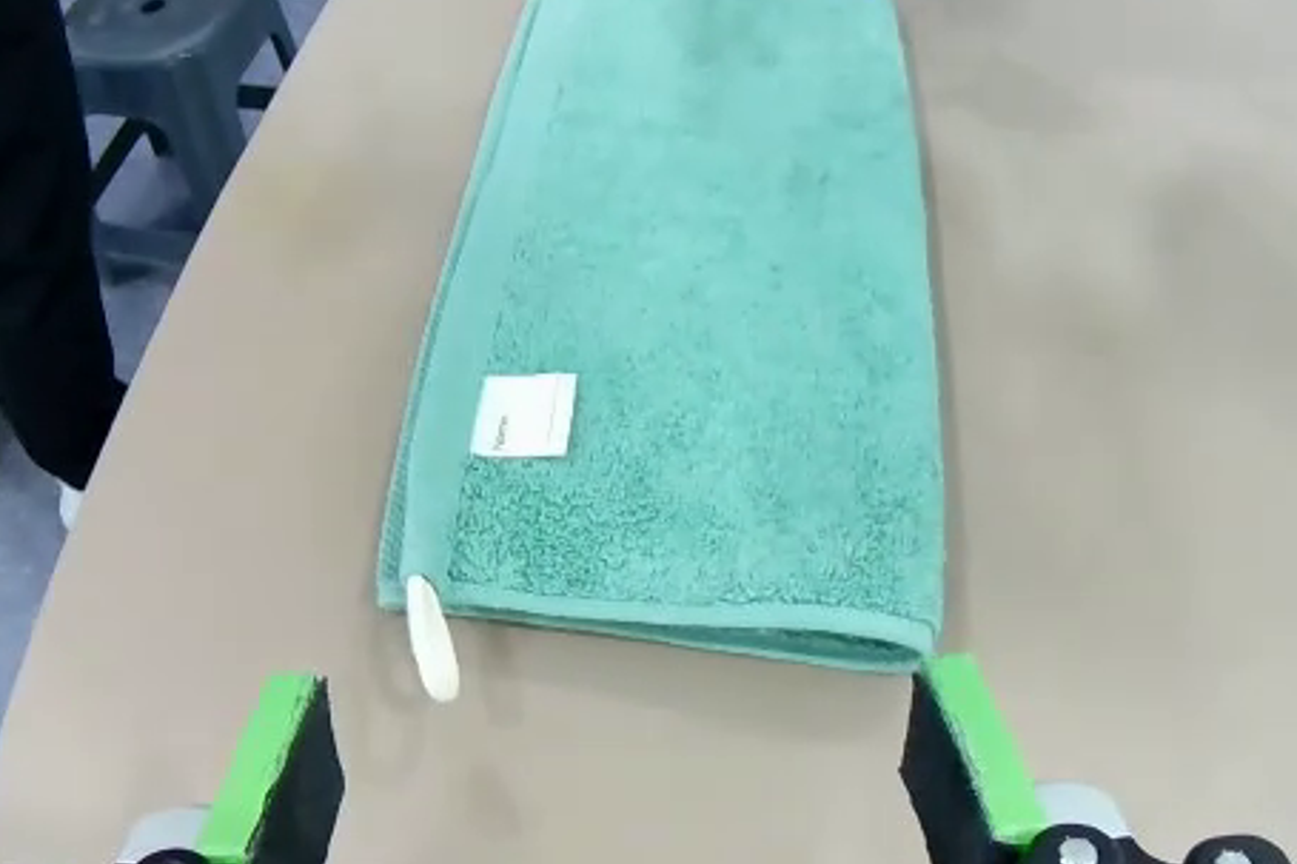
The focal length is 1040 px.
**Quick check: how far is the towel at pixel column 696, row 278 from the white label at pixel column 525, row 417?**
0.085m

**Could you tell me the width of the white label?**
0.030m

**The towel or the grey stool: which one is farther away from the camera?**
The grey stool

